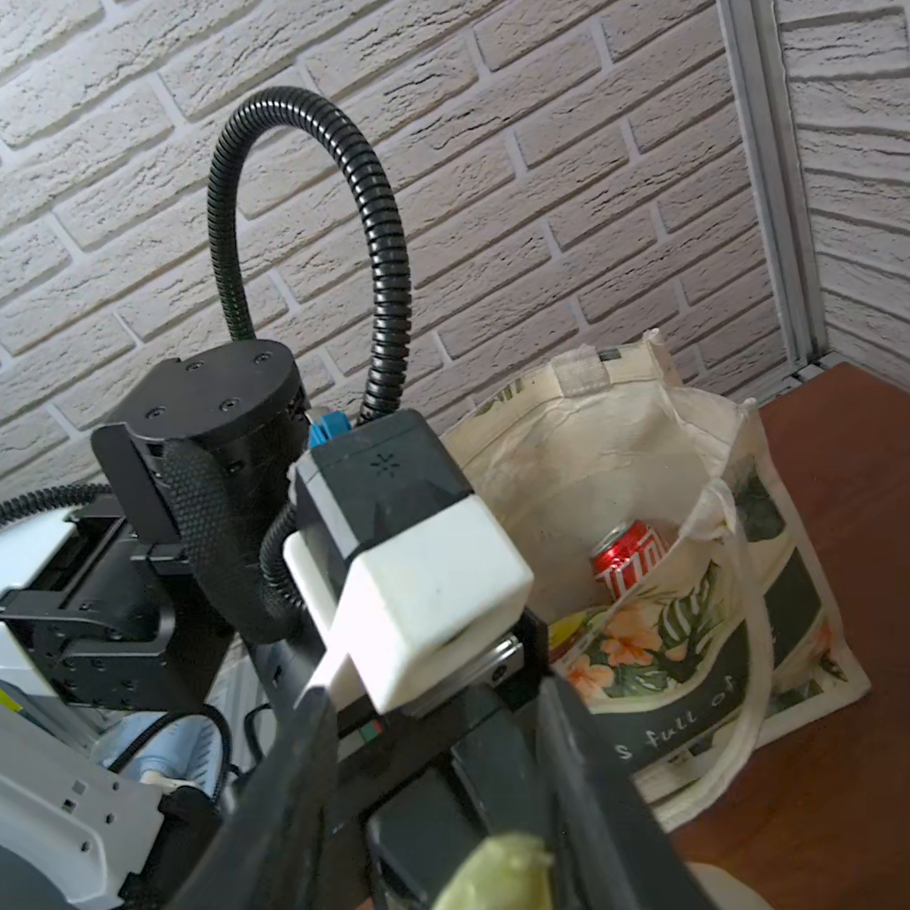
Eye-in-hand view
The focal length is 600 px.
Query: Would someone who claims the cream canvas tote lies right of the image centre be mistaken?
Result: no
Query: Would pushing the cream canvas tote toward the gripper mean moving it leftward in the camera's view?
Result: yes
